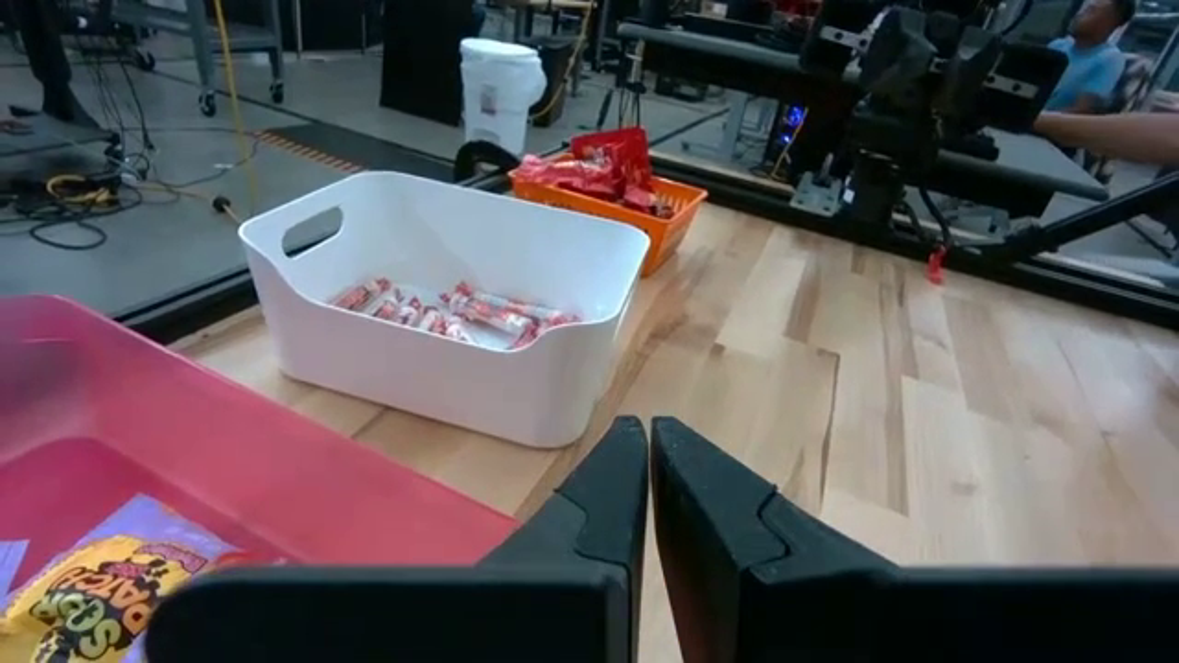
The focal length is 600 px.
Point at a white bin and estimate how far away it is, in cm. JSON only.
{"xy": [431, 232], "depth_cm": 40.5}
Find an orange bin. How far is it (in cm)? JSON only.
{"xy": [673, 227], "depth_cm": 48.6}
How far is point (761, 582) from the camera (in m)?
0.055
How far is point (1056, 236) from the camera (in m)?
0.600
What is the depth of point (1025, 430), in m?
0.394
